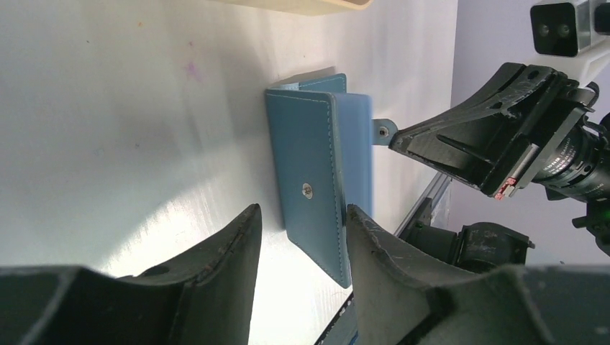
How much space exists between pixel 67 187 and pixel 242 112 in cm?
9.1

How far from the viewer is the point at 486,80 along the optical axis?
0.609 m

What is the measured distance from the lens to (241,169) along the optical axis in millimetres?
183

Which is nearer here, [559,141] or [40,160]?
[40,160]

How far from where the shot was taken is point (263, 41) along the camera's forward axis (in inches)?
7.16

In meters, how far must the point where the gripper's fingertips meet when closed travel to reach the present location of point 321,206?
0.025

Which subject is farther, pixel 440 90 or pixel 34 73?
pixel 440 90

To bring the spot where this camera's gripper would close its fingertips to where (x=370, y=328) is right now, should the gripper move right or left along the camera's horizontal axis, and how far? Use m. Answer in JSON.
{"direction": "right", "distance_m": 0.021}

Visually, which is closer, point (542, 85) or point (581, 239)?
point (542, 85)

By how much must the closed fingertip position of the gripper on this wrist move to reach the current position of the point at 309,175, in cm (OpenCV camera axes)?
(0.3, -1.7, 2.5)

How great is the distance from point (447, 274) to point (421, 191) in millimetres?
500

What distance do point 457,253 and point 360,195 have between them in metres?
0.320

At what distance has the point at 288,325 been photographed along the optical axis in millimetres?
252

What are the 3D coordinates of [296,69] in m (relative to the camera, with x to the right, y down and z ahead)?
(-0.007, -0.072, 0.212)

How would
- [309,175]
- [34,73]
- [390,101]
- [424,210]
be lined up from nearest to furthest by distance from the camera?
[34,73], [309,175], [390,101], [424,210]

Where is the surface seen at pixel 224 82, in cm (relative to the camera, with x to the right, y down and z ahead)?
(-4.3, -4.9, 16.4)

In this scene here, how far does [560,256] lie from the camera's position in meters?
0.672

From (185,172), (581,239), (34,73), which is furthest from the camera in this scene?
(581,239)

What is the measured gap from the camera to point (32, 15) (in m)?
0.099

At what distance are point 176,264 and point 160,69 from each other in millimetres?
94

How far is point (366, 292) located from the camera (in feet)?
0.324

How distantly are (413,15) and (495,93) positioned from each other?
0.188 m

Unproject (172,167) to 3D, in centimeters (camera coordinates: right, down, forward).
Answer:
(-6.4, -0.3, 14.7)

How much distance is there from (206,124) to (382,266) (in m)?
0.118

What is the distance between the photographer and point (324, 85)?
23.3 cm

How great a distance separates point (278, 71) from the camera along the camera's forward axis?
197 mm

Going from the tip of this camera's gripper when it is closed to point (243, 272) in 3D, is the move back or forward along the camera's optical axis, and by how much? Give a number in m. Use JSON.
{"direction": "back", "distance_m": 0.046}
